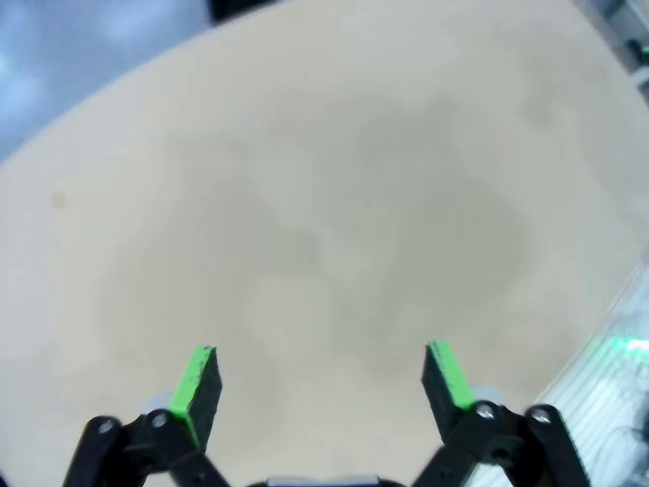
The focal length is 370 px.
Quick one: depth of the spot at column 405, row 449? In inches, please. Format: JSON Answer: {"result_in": 13.4}
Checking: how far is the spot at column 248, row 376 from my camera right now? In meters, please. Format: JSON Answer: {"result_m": 0.328}
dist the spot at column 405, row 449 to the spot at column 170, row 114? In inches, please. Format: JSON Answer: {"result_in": 17.2}
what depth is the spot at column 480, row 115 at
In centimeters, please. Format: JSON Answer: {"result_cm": 41.2}
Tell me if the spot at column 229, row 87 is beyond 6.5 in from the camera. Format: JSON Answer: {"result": true}
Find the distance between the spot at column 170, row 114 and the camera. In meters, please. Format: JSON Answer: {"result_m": 0.357}
